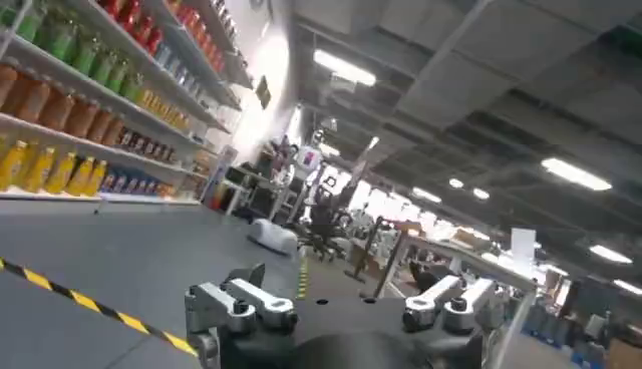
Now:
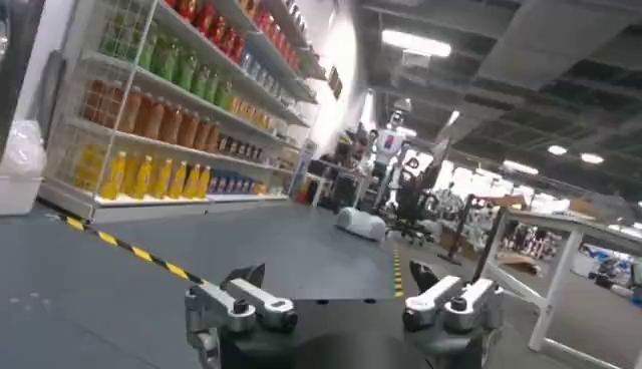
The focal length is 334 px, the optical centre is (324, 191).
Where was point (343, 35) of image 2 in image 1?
[276, 48]
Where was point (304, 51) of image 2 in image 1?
[231, 56]
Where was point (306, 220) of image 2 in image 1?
[217, 229]
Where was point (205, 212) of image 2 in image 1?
[94, 211]
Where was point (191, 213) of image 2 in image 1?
[75, 211]
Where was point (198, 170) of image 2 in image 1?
[90, 164]
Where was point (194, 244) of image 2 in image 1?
[70, 248]
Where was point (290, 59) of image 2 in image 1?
[215, 61]
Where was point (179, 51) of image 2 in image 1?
[78, 29]
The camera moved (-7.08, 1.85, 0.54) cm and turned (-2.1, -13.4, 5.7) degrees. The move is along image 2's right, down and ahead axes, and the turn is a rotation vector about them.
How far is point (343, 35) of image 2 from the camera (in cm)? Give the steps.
Match in image 1: (276, 48)
Lens distortion: small
Without the rotation = (276, 48) rotated by (2.1, 13.4, -5.7) degrees = (340, 37)
Shift in x = 340 - 343 = -3 px, too small to triangulate
Estimated depth ≈ 560.5 cm
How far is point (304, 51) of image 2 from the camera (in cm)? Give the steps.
Match in image 1: (231, 56)
Lens distortion: small
Without the rotation = (231, 56) rotated by (2.1, 13.4, -5.7) degrees = (297, 53)
Shift in x = 297 - 304 = -7 px, too small to triangulate
Estimated depth ≈ 338.2 cm
